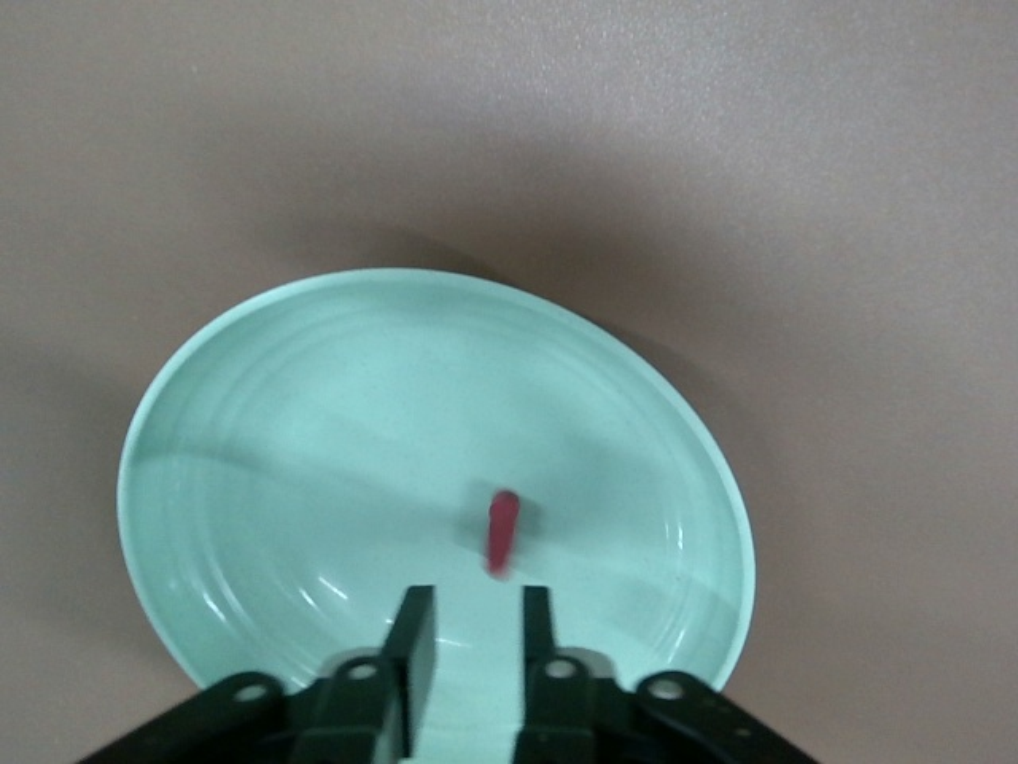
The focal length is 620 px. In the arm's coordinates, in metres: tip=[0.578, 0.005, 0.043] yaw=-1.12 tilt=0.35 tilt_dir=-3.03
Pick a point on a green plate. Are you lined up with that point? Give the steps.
Green plate: at (320, 452)
Spot straight below the gripper: (496, 528)
Offset right in the picture ≈ -0.057 m
Offset up in the picture ≈ 0.024 m
Picture right, in the arm's axes = (cos(yaw), sin(yaw)) = (cos(-1.12), sin(-1.12)) = (0.436, -0.900)
Picture up, in the arm's axes = (-sin(yaw), cos(yaw)) = (0.900, 0.436)
Move = offset right · picture right + offset up · picture up = -0.057 · (0.436, -0.900) + 0.024 · (0.900, 0.436) = (-0.003, 0.062) m
Goal = tip + move = (0.578, 0.005) + (-0.003, 0.062) = (0.575, 0.067) m
Length of the move = √((-0.003)² + 0.062²) = 0.062 m
Lined up (within 0.02 m)? 0.062 ≥ 0.02, so no
